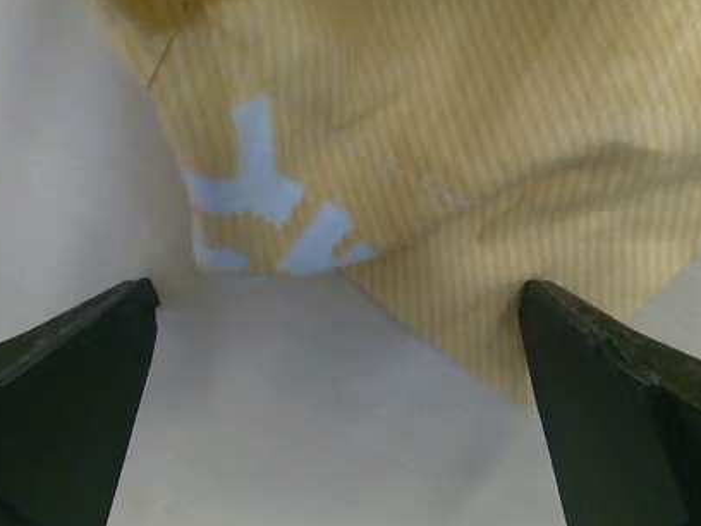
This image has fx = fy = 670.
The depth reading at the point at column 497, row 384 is 15.3 cm.
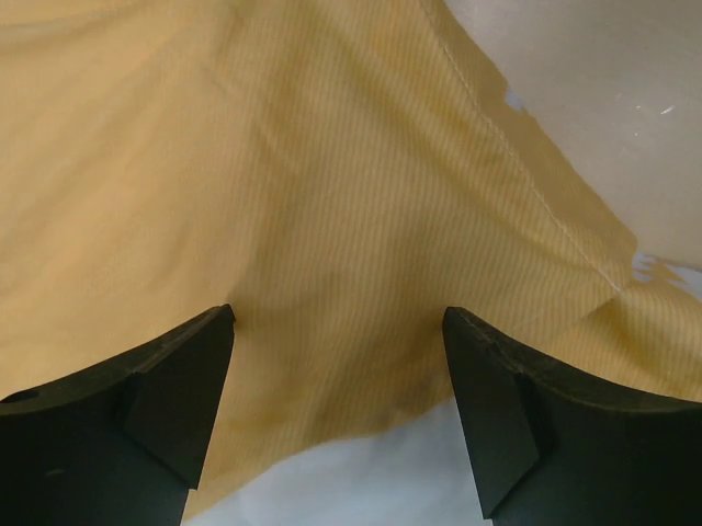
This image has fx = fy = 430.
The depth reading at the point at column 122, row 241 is 17.0 cm.
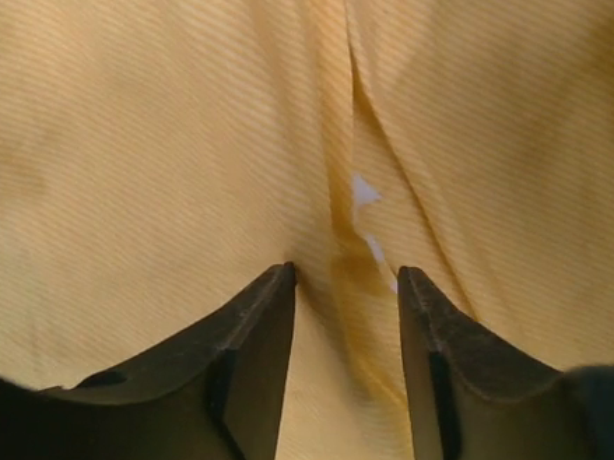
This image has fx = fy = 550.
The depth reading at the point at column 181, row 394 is 7.0 cm.
